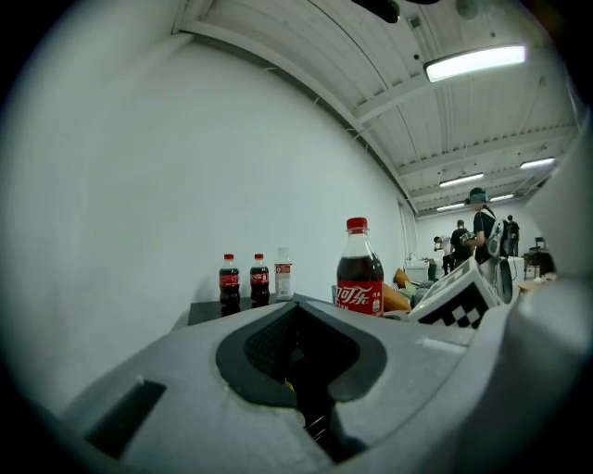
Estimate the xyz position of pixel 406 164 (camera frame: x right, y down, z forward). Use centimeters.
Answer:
(247.7, -159.0, 250.2)

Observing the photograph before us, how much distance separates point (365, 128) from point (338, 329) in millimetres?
2255

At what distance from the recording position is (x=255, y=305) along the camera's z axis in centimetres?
39.0

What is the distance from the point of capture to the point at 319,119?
1.152 m

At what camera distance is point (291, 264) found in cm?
47.9

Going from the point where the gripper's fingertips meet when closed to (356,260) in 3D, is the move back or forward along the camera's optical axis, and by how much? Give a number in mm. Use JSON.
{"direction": "forward", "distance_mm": 47}

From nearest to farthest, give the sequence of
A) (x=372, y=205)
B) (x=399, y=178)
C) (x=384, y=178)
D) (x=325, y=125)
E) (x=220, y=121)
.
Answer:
1. (x=220, y=121)
2. (x=325, y=125)
3. (x=372, y=205)
4. (x=384, y=178)
5. (x=399, y=178)

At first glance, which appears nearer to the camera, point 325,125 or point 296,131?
point 296,131

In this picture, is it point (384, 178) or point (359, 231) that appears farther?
point (384, 178)

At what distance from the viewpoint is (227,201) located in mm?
545

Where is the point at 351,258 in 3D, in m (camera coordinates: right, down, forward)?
(0.066, 0.030, 0.161)

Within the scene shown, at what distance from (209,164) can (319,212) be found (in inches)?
26.80

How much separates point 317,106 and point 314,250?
5.027 feet

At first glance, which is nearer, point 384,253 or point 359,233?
point 359,233

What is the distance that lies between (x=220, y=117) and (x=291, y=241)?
0.760 metres

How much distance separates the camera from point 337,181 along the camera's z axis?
1.149 metres

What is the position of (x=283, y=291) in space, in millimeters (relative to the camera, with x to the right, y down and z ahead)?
(-47, 192, 451)

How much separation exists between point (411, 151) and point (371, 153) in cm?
96.8

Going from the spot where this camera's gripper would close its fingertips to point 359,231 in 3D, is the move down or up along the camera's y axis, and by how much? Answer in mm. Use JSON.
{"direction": "up", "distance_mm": 57}

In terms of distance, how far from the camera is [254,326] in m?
0.069

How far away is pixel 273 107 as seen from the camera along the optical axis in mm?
788

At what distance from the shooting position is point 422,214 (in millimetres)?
5163

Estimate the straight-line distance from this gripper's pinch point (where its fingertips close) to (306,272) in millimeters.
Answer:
681

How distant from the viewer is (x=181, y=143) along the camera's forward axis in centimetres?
42.1

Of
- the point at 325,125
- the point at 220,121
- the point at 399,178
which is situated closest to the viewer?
the point at 220,121

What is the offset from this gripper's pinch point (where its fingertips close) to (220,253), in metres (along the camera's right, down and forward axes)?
(-0.303, 0.020, 0.394)

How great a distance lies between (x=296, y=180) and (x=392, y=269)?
2.097 metres
